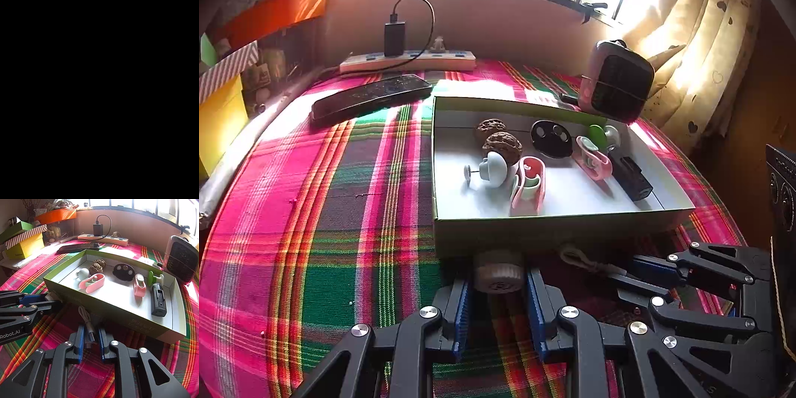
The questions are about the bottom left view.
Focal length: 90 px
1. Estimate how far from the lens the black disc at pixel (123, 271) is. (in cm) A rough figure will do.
19
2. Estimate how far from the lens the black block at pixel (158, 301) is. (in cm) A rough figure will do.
13
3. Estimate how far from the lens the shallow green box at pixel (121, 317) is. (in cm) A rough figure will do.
11
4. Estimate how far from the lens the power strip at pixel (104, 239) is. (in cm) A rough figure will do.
38
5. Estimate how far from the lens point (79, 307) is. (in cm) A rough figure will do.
14
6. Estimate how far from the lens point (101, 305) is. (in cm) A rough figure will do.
11
